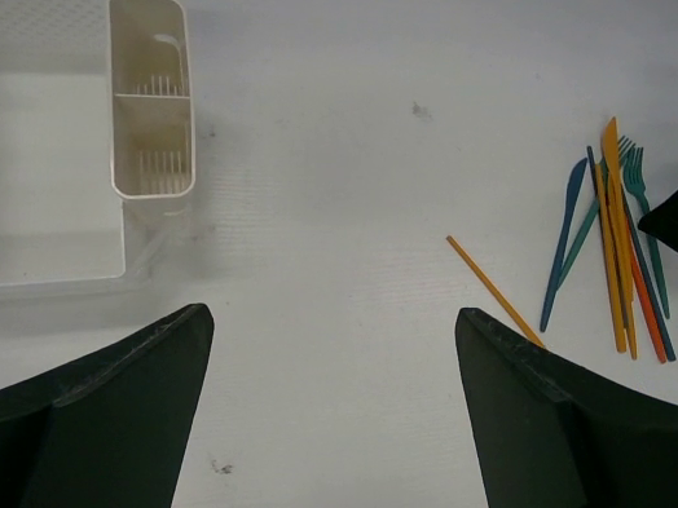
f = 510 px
Prompt: How much distance separates the camera from pixel x=141, y=44?
Response: 0.331 m, roughly.

Prompt: How much distance separates the camera from pixel x=262, y=319?
Response: 0.418 m, roughly.

Prompt: How much distance separates the camera from pixel x=456, y=122?
Response: 0.484 m, roughly.

